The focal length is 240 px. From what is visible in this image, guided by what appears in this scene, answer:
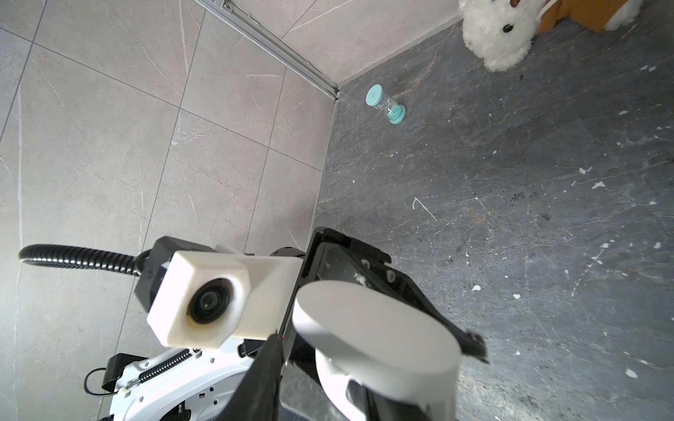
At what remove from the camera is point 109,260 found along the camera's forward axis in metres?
0.137

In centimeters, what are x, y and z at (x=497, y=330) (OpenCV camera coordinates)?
(26.2, 16.7, 35.1)

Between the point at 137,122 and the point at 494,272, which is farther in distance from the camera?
the point at 137,122

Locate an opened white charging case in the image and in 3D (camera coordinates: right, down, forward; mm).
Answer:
[376, 328], at (16, 34, 73)

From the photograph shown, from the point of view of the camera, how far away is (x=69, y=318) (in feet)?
1.645

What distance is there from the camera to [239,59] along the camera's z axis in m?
0.697

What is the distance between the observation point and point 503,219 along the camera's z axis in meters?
0.375

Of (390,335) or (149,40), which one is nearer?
(390,335)

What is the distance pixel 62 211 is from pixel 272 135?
522 mm

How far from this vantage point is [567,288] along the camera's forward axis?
305mm

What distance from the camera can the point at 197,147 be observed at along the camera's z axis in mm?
638

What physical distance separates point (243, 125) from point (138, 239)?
1.287ft

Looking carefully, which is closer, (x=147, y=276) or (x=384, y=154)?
(x=147, y=276)

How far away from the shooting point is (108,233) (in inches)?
21.09

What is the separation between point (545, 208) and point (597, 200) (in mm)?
49

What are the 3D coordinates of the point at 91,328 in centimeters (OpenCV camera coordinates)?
(-51.2, 24.5, 52.3)

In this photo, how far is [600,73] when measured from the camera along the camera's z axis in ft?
1.064

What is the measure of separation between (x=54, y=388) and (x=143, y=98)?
621 mm
